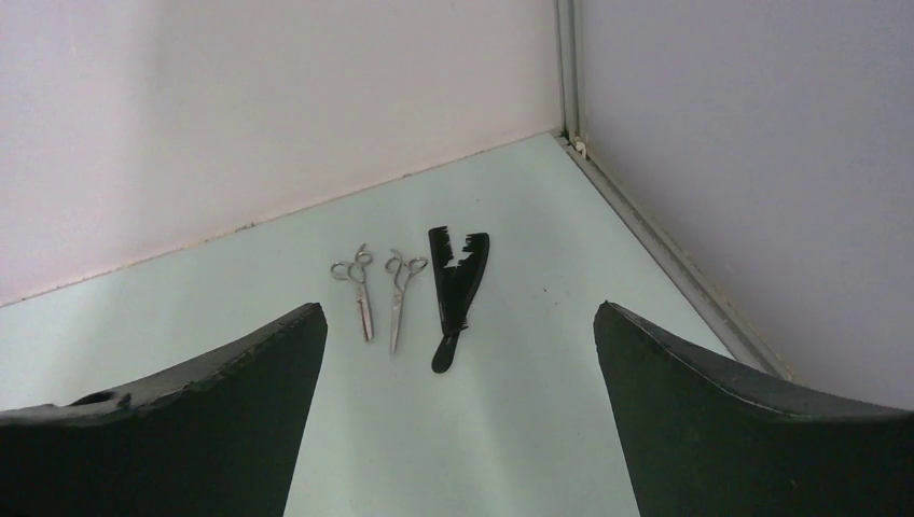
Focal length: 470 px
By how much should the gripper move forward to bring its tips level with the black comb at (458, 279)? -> 24.7 cm
